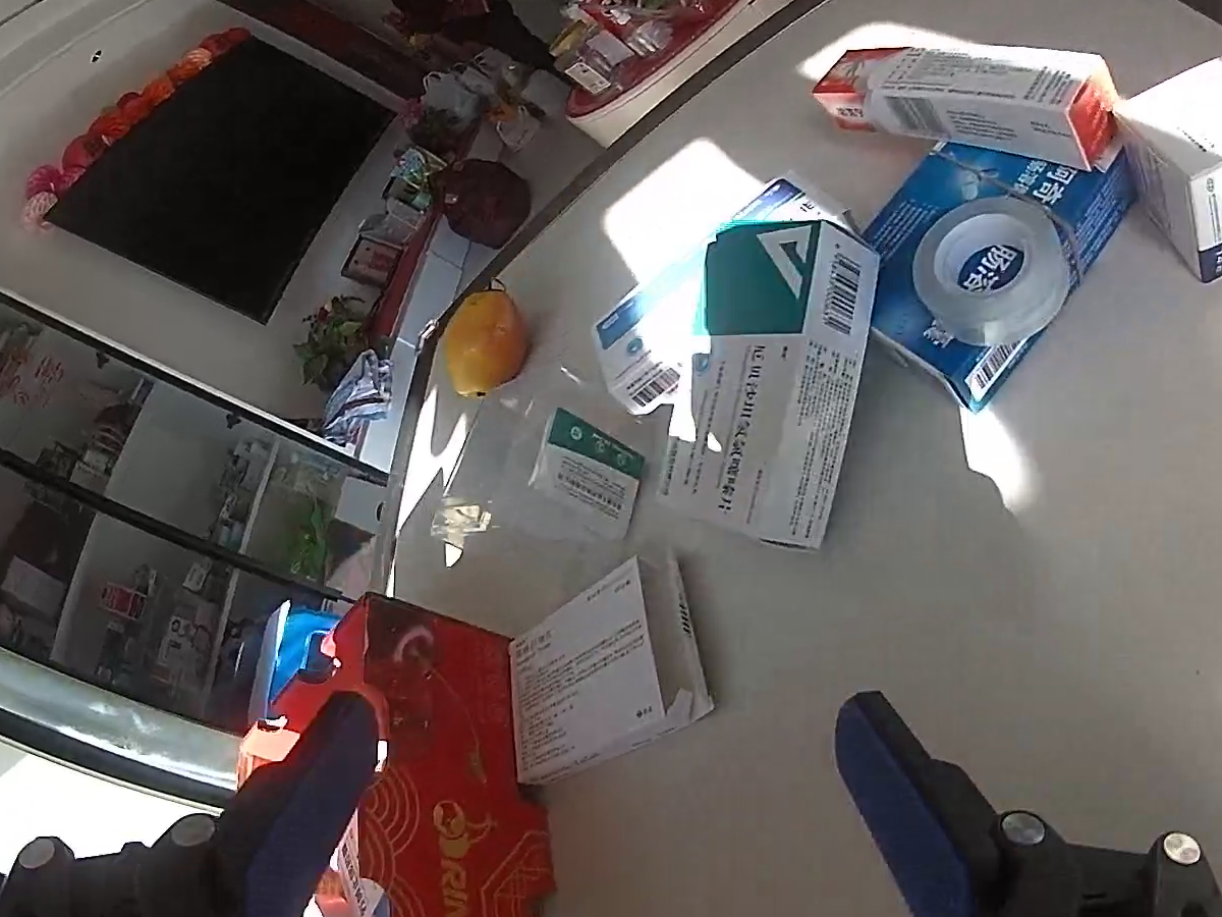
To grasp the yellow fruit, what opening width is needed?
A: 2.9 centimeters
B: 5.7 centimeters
B
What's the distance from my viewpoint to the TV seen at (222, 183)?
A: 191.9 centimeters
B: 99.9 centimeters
A
